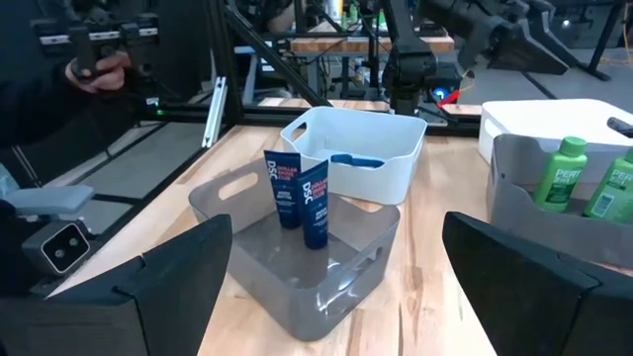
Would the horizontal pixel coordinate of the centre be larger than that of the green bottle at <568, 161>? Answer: no
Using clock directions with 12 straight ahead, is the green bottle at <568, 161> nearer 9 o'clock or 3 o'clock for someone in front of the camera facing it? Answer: 9 o'clock
